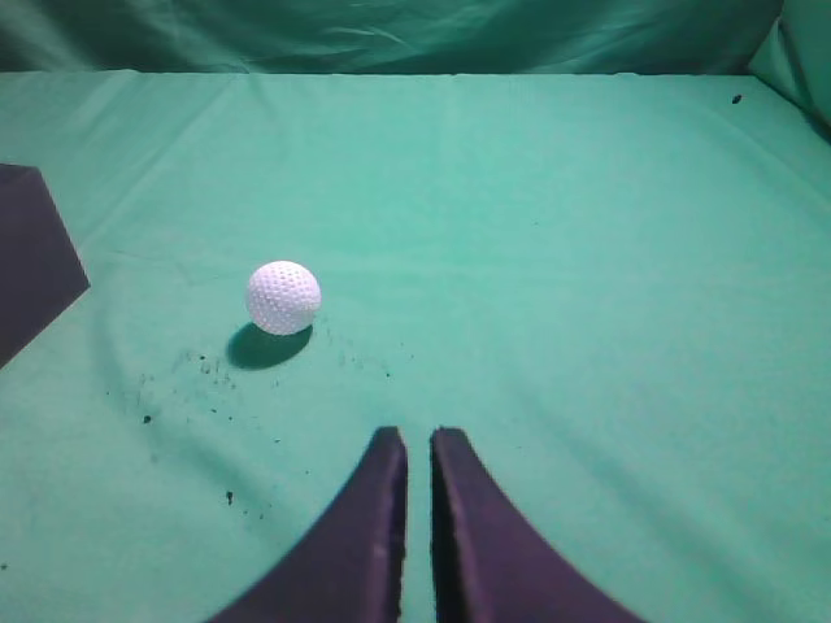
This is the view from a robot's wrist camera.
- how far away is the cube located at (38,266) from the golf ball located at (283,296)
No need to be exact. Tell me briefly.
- Around 14 centimeters.
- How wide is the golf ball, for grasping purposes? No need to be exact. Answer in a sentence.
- My estimate is 4 centimeters.
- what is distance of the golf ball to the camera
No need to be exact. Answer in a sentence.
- It's roughly 32 centimeters from the lens.
